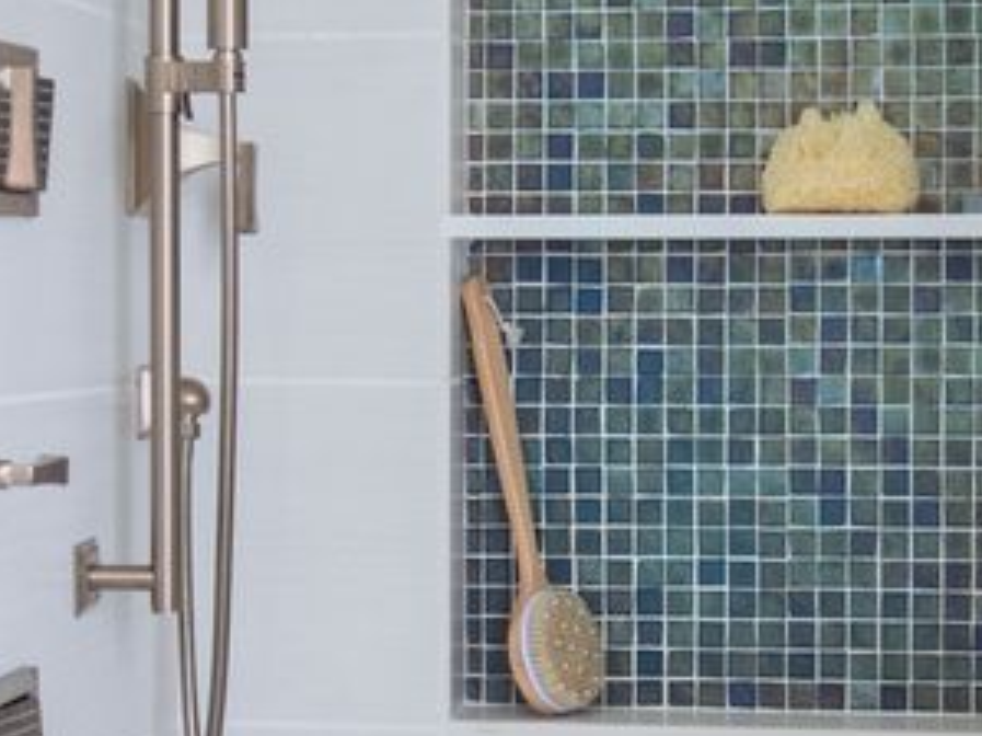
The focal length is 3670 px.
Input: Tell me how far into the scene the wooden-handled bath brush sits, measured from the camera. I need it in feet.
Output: 9.8 feet
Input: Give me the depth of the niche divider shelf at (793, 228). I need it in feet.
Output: 9.6 feet
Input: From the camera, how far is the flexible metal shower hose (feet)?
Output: 9.0 feet
